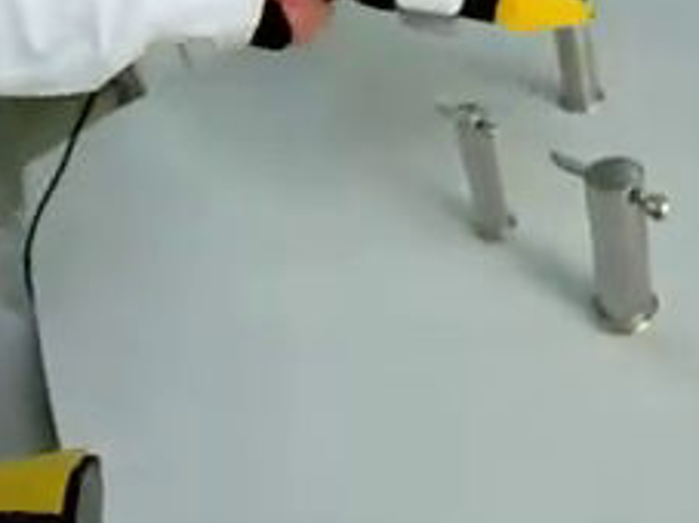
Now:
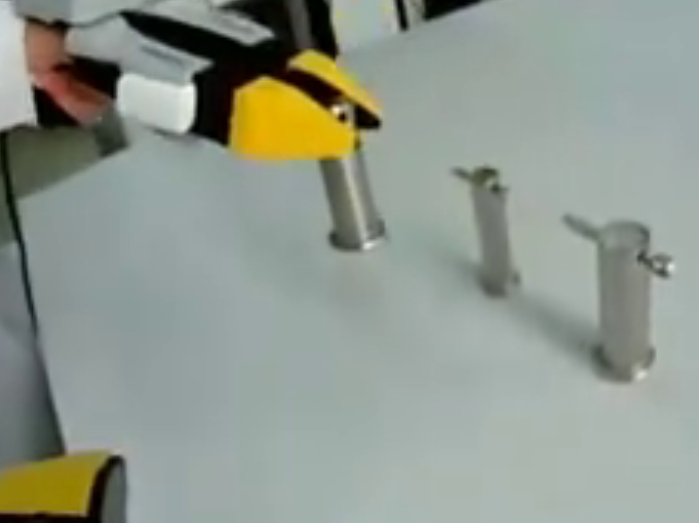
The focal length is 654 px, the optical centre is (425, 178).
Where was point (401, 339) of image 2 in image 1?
[393, 291]
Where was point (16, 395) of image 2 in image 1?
[11, 376]
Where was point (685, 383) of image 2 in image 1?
[691, 334]
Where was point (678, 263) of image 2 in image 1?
[675, 203]
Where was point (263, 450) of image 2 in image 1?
[248, 413]
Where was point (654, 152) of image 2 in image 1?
[663, 83]
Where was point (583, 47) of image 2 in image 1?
out of view
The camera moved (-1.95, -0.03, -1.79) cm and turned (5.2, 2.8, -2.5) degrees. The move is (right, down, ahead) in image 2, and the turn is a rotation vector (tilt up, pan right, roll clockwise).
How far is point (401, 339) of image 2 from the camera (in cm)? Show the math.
In image 1: (393, 291)
Lens distortion: small
With the camera's turn undone = (393, 291) rotated by (-5.2, -2.8, 2.5) degrees = (354, 352)
Shift in x = 354 - 401 = -47 px
Pixels from centre = 354 - 425 = -71 px
Depth = (focal length * move right - pixels from centre * move ahead) / shift = (654 * (-1.95) - (-71) * (-1.79)) / (-47) = (-1275.3 - 127.09) / (-47) = -1402.39 / (-47) = 29.8 cm
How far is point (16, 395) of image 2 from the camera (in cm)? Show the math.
In image 1: (11, 376)
Lens distortion: too large to triangulate
Depth by eye: about 29.2 cm
